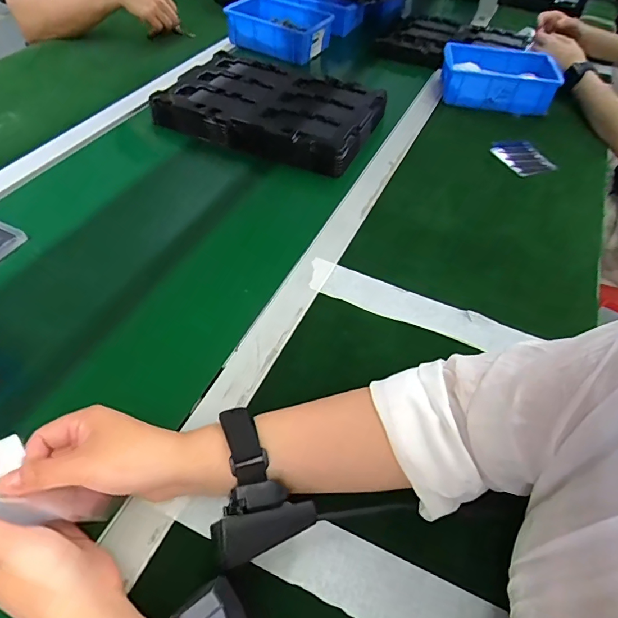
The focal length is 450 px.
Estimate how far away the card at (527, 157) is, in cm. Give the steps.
Edge pixels: (489, 150), (556, 168)
True size ~ 12.6 cm
Size in pixels = sqrt((556 - 489)**2 + (168 - 150)**2) = 69 px
Distance = focal length * true size / size in pixels = 450 * 12.6 / 69 = 82.2 cm
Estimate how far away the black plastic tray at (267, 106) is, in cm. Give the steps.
Edge pixels: (150, 95), (360, 149)
True size ~ 37.8 cm
Size in pixels = sqrt((360 - 150)**2 + (149 - 95)**2) = 217 px
Distance = focal length * true size / size in pixels = 450 * 37.8 / 217 = 78.4 cm
